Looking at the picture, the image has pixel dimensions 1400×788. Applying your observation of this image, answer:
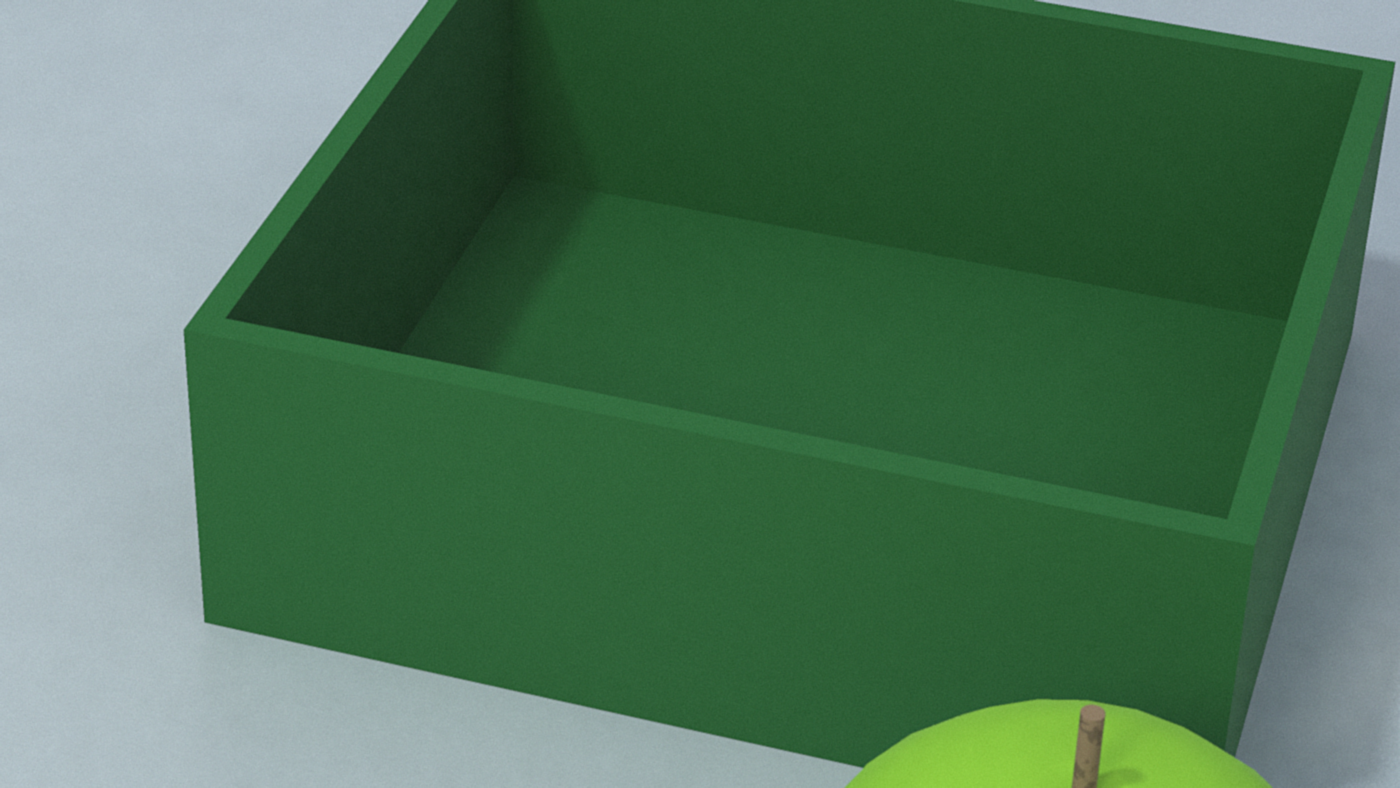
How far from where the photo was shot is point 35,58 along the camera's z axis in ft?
1.914

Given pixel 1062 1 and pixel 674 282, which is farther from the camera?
pixel 1062 1

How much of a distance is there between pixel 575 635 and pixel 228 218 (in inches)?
4.89

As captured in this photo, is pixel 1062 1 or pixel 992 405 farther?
pixel 1062 1

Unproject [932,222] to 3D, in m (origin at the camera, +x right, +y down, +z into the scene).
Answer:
(0.034, -0.025, 0.535)

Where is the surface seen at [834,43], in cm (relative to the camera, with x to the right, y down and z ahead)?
(1.9, -5.1, 52.3)

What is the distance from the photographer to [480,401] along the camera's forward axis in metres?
0.435

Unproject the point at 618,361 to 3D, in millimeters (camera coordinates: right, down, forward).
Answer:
(-12, -5, 514)

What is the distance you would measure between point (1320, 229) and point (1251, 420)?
0.047 m

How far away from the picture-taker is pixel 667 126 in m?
0.539

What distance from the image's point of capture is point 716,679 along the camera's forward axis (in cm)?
44.9

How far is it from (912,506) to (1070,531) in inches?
0.74

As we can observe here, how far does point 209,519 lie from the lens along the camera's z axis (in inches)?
18.06

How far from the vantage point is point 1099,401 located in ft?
1.670

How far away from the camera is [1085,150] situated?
0.520 metres

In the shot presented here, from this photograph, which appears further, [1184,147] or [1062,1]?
[1062,1]

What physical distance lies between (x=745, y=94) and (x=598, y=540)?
111 mm

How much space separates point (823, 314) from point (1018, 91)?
0.043 meters

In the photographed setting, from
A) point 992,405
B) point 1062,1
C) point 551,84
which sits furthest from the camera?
point 1062,1

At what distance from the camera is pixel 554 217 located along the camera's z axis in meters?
0.544

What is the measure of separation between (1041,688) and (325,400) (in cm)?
9.4

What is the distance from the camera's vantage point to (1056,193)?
20.70 inches

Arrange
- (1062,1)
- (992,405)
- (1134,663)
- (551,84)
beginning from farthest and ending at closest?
(1062,1)
(551,84)
(992,405)
(1134,663)
